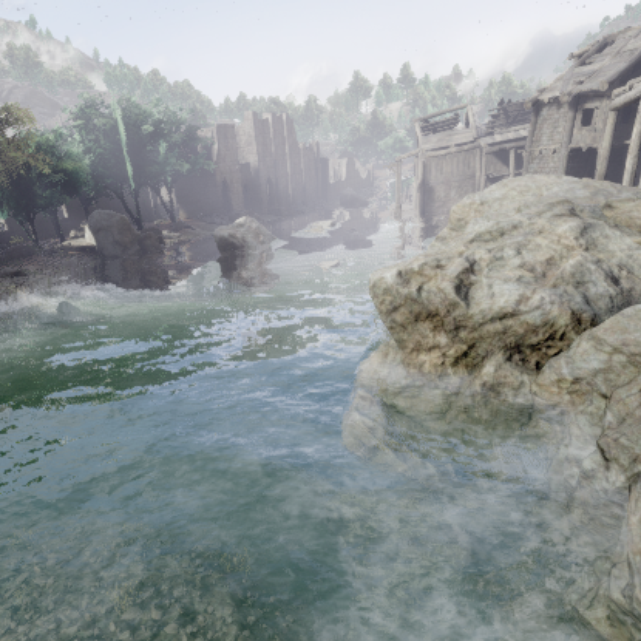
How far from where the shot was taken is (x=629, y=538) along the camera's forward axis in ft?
17.1

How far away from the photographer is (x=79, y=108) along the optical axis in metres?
41.9

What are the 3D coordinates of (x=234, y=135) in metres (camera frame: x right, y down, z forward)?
(-11.01, -22.23, 63.29)

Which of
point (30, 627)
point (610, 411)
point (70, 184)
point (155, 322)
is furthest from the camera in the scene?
point (70, 184)

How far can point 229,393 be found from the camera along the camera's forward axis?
12729 mm

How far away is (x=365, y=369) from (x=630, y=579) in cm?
606

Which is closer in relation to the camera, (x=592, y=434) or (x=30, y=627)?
(x=30, y=627)

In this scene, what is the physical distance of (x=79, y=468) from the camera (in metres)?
8.97

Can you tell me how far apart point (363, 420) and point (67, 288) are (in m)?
22.6

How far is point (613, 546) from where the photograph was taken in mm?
5850

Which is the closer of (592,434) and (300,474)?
(592,434)

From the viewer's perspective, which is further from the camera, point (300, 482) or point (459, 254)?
point (459, 254)

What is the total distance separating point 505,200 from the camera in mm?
23591

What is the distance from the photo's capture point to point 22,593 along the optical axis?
5.55 m

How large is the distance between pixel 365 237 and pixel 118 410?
38.0 m

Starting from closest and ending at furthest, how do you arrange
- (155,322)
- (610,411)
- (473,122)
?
(610,411) < (155,322) < (473,122)

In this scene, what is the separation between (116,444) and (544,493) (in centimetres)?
814

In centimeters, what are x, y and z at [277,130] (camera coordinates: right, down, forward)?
(-667, -2623, 7391)

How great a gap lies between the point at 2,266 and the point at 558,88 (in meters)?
35.5

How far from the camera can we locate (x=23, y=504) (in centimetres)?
770

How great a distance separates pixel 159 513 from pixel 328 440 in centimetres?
401

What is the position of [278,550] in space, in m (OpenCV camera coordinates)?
(-0.63, 3.46, 6.99)

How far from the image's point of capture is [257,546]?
273 inches
